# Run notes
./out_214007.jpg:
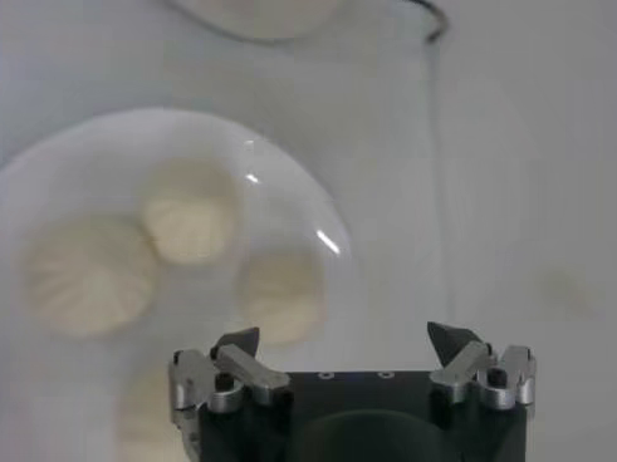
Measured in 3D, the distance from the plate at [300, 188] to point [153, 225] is 13.0 centimeters.
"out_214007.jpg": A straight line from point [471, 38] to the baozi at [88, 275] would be 52.0 centimeters long.
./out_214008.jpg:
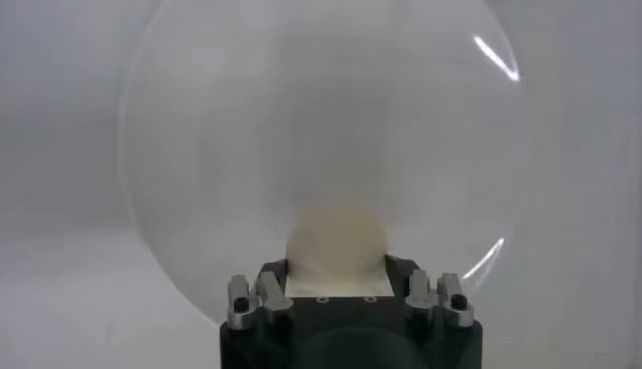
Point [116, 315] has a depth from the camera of 24.0 centimeters.
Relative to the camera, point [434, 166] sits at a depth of 27.9 centimeters.
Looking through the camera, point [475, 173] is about 28.2 centimeters away.
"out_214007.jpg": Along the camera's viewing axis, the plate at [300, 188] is 37.9 centimeters out.
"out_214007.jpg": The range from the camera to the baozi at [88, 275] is 29.2 centimeters.
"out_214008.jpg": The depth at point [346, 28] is 25.0 centimeters.
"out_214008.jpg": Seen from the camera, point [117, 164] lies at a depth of 23.1 centimeters.
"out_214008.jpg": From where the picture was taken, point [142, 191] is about 22.3 centimeters away.
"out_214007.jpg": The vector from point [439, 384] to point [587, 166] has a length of 35.8 centimeters.
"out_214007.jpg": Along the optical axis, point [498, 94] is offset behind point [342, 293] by 9.2 centimeters.
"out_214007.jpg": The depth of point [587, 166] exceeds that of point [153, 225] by 7.6 centimeters.
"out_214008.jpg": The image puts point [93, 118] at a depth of 22.6 centimeters.
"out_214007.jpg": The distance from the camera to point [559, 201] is 41.4 centimeters.
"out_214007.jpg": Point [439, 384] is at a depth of 15.0 centimeters.
